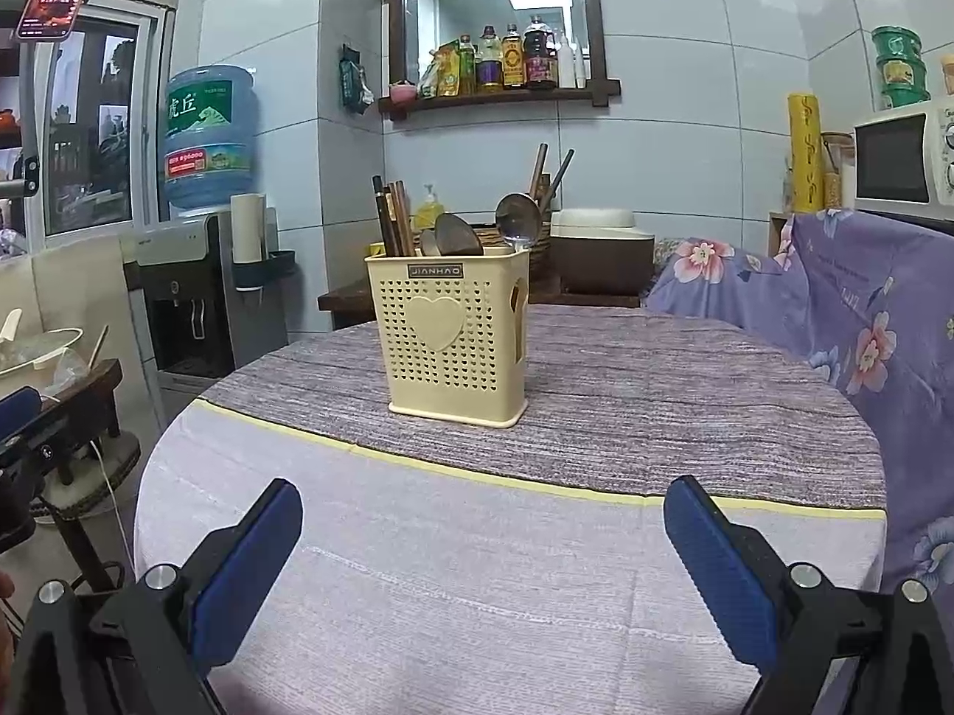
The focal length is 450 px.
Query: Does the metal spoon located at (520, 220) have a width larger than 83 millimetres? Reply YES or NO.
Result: NO
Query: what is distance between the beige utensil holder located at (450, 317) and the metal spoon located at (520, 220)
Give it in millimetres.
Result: Somewhere around 103 millimetres.
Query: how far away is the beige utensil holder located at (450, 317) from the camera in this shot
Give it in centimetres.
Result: That's 38.8 centimetres.
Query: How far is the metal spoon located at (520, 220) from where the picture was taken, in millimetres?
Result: Roughly 379 millimetres from the viewpoint.
